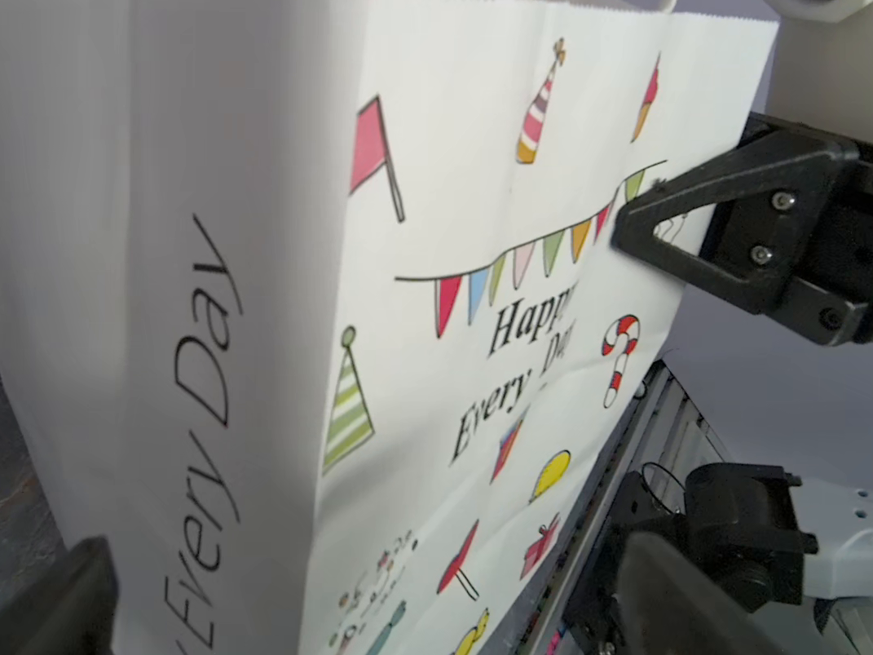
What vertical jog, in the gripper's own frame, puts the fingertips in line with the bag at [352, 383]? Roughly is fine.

up by 2 centimetres

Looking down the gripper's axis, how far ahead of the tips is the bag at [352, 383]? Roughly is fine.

2 centimetres

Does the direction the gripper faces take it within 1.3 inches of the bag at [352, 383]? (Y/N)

Y

